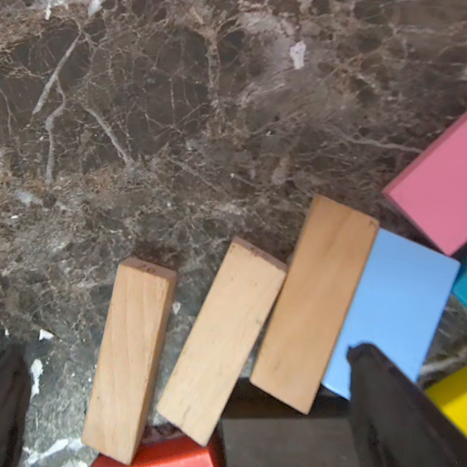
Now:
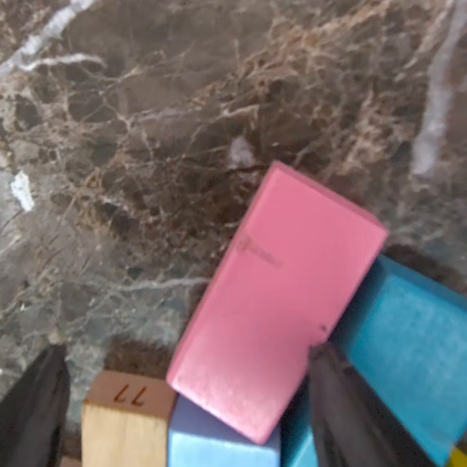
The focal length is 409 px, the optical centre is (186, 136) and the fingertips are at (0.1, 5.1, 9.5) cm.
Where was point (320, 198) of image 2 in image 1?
out of view
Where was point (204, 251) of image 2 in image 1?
[423, 131]
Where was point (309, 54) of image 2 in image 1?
out of view
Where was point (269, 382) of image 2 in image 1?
out of view
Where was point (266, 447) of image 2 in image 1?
[452, 257]
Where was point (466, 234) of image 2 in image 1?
out of view
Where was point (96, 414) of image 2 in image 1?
[326, 203]
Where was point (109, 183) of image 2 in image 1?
[367, 66]
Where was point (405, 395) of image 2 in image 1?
out of view
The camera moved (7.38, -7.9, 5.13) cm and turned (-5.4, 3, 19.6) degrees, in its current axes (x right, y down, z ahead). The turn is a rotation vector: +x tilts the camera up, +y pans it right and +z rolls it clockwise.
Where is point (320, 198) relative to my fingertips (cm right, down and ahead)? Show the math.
In image 1: out of view, so can't triangulate
Depth: about 9.5 cm
Right of the camera = (x - centre x) * depth / focal length = (320 - 186) * 9.5 / 409 = 3.1 cm
Down from the camera = (y - centre y) * depth / focal length = (198 - 136) * 9.5 / 409 = 1.4 cm
From the fingertips = (right, down, depth) - fingertips = (3.1, 1.4, 9.5) - (0.1, 5.1, 9.5) = (3.0, -3.7, 0.0) cm
Between the fingers? no
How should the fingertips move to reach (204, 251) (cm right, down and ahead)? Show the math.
In image 1: (423, 131)
Lens distortion: small
Without the rotation = (423, 131) rotated by (5.4, -3, -19.6) degrees = (377, 19)
Shift in y = 19 - 251 = -232 px
Pixels from centre = 19 - 136 = -117 px
Depth = (focal length * move down - pixels from centre * move ahead) / shift = (409 * (-7.9) - (-117) * 5.13) / (-232) = (-3231.1 - (-600.21)) / (-232) = -2630.89 / (-232) = 11.3 cm
Right of the camera: about 0.5 cm
Down from the camera: about 3.0 cm
From the fingertips = (right, down, depth) - fingertips = (0.5, 3.0, 11.3) - (0.1, 5.1, 9.5) = (0.4, -2.1, 1.8) cm
Between the fingers? no
